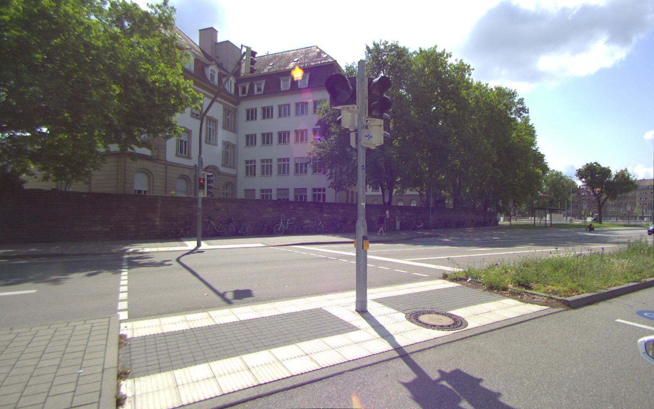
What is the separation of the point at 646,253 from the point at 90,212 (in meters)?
21.9

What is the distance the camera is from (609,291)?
238 inches

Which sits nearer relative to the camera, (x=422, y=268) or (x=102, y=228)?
(x=422, y=268)

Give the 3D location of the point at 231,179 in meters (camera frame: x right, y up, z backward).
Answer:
(-12.17, 3.27, -41.51)

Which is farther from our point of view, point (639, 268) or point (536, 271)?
point (639, 268)

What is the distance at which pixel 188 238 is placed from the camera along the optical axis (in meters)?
17.4

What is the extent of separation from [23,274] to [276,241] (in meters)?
10.3

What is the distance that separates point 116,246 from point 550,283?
50.0 ft

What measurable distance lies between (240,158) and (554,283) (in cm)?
3930

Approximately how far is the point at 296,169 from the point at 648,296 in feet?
115

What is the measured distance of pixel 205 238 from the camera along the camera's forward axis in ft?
57.6

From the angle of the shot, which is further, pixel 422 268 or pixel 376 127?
pixel 422 268

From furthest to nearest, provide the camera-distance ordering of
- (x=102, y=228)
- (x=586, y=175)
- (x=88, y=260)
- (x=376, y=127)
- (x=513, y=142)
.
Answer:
(x=586, y=175), (x=513, y=142), (x=102, y=228), (x=88, y=260), (x=376, y=127)

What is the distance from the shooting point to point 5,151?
16631 millimetres

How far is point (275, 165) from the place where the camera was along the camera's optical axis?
4008cm

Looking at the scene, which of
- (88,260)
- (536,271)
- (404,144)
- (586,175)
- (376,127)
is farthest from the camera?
(586,175)

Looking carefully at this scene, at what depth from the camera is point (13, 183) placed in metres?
14.5

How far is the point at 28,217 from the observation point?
589 inches

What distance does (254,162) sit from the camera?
134 feet

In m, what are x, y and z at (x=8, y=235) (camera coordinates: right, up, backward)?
(-13.91, -1.16, -14.53)

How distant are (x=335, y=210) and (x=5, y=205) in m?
18.8

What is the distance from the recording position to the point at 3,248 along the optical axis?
40.2 ft

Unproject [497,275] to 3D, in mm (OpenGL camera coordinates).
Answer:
(3272, -1271, -6515)
